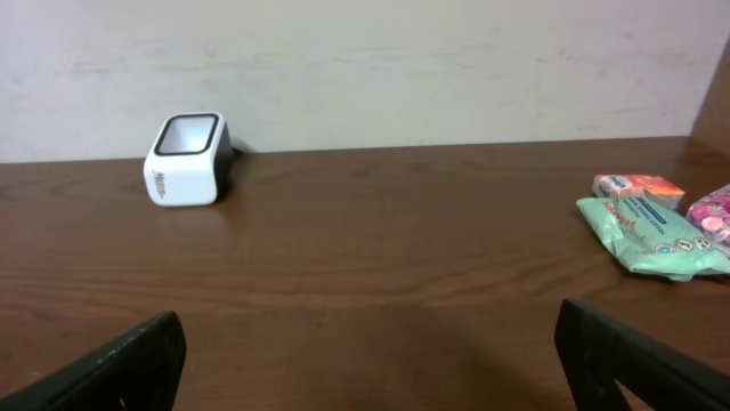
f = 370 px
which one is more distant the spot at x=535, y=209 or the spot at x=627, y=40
The spot at x=627, y=40.

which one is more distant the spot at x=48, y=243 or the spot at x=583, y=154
The spot at x=583, y=154.

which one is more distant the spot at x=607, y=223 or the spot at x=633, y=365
The spot at x=607, y=223.

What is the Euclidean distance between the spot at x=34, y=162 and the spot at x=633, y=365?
Approx. 32.3 inches.

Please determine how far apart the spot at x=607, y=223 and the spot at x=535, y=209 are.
Approx. 3.3 inches.

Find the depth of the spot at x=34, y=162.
Approx. 24.3 inches.

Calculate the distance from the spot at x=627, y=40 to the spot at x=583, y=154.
Approx. 6.7 inches.

